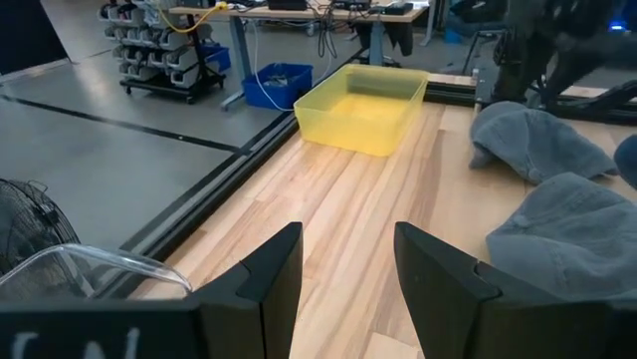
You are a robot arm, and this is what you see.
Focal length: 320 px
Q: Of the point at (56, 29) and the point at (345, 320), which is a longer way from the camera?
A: point at (56, 29)
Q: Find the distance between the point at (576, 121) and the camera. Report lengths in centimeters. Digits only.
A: 60.1
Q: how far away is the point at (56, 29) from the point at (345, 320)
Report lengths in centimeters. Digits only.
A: 561.3
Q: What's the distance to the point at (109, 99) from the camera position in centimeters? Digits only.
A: 328.5
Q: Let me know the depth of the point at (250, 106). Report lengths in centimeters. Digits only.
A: 295.1
